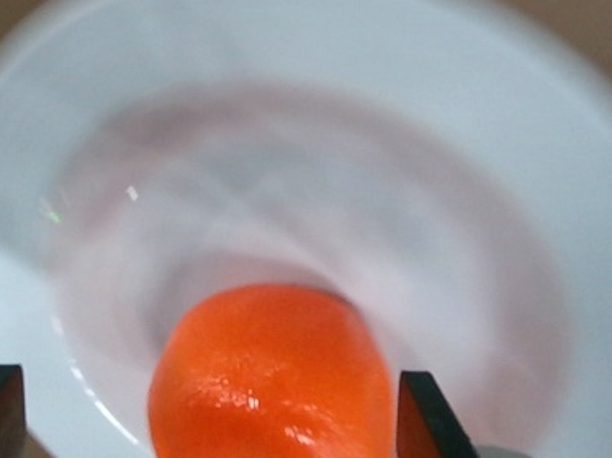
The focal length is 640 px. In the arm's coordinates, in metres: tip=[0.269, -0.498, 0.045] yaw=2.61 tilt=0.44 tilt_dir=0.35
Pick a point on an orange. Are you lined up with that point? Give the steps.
Orange: at (272, 406)
Going straight down, the gripper lands at: (213, 402)
Offset right in the picture ≈ 0.015 m
Offset up in the picture ≈ 0.001 m
Picture right, in the arm's axes = (cos(yaw), sin(yaw)) = (cos(2.61), sin(2.61)) = (-0.862, 0.507)
Picture up, in the arm's axes = (-sin(yaw), cos(yaw)) = (-0.507, -0.862)
Move = offset right * picture right + offset up * picture up = 0.015 * (-0.862, 0.507) + 0.001 * (-0.507, -0.862) = (-0.013, 0.007) m
Goal = tip + move = (0.269, -0.498) + (-0.013, 0.007) = (0.256, -0.491) m
Distance to move = sqrt((-0.013)^2 + 0.007^2) = 0.015 m
Lined up (within 0.02 m)? 0.015 < 0.02, so yes
